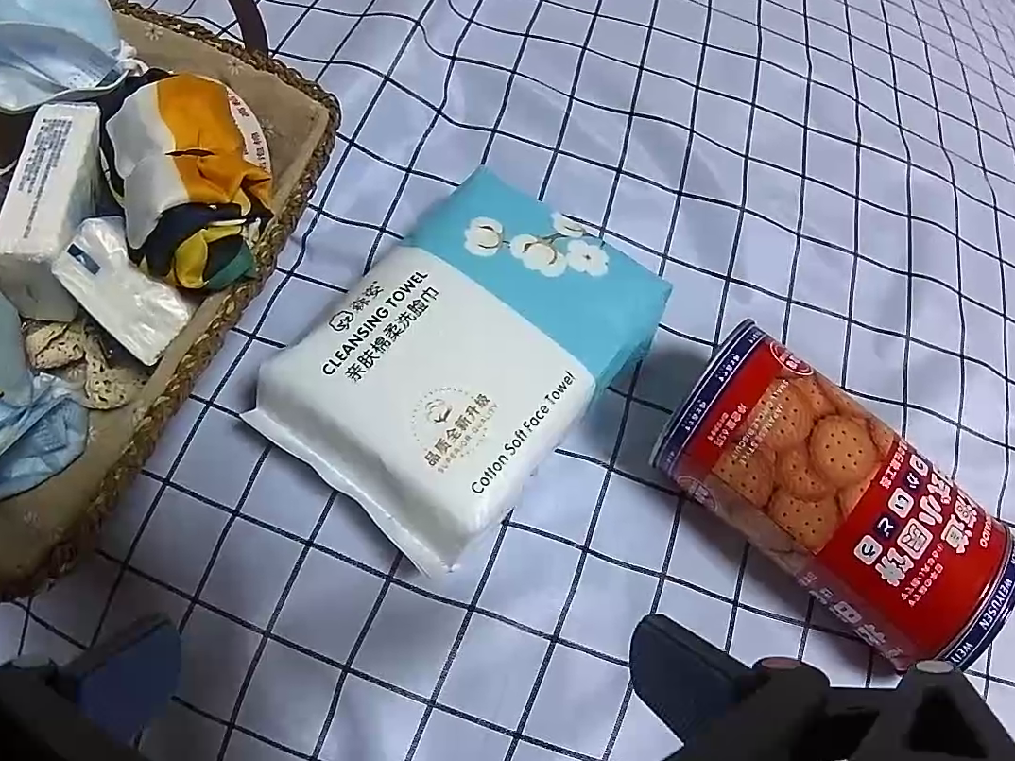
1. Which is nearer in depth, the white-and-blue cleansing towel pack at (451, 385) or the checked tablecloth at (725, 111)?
Of the white-and-blue cleansing towel pack at (451, 385) and the checked tablecloth at (725, 111), the lower depth value goes to the white-and-blue cleansing towel pack.
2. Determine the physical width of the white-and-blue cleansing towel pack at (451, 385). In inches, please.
For the white-and-blue cleansing towel pack at (451, 385), the width is 3.8 inches.
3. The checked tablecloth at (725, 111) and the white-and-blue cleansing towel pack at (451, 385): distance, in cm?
The real-world distance between the checked tablecloth at (725, 111) and the white-and-blue cleansing towel pack at (451, 385) is approximately 24.7 centimetres.
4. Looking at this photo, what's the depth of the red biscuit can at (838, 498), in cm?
The red biscuit can at (838, 498) sits 21.4 centimetres from the camera.
